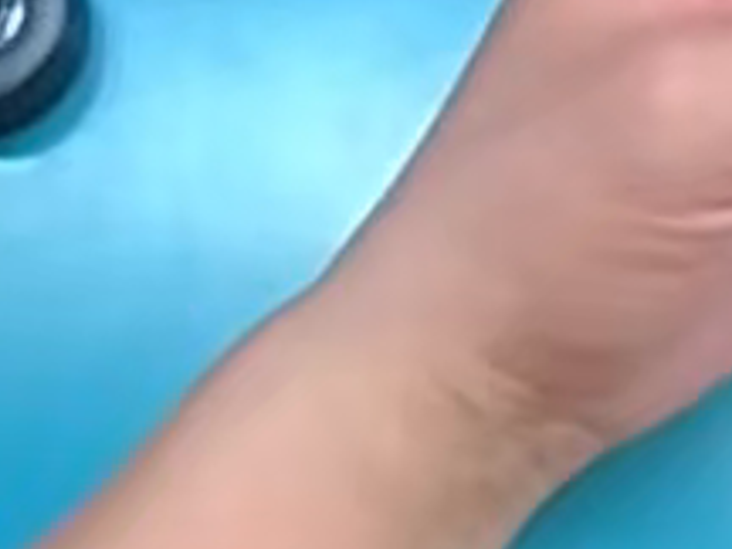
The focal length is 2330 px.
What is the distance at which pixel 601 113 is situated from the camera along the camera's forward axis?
0.31m

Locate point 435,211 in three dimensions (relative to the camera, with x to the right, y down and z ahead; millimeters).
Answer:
(10, -9, 330)

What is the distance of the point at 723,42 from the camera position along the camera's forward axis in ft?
0.98

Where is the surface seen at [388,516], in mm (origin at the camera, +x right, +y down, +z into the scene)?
(3, 35, 336)

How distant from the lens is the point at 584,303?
315 millimetres

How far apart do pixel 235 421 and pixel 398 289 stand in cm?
3.2

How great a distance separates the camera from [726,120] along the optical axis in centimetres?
29.9

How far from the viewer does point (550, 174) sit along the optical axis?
1.032 ft

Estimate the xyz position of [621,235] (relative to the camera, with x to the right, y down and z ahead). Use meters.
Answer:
(0.034, -0.005, 0.306)

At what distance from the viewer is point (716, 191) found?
0.31 meters

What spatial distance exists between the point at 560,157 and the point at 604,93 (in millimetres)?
11

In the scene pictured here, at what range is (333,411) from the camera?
1.094ft

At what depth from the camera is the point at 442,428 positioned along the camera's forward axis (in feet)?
1.09

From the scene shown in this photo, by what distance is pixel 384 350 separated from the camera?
33.1 cm
